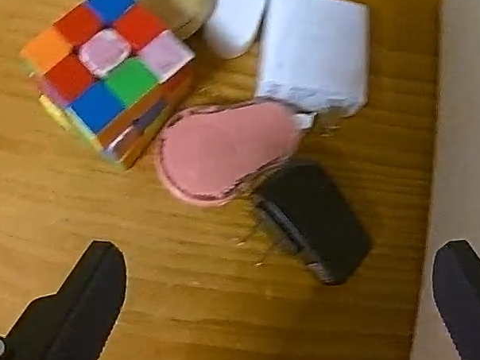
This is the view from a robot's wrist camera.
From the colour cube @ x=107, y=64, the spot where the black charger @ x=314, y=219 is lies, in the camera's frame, 0.09 m to the right, 0.07 m down and 0.03 m forward.
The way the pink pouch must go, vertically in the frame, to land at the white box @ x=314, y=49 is up.
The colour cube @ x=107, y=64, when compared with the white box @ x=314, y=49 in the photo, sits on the left.
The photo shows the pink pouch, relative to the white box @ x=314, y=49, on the left.
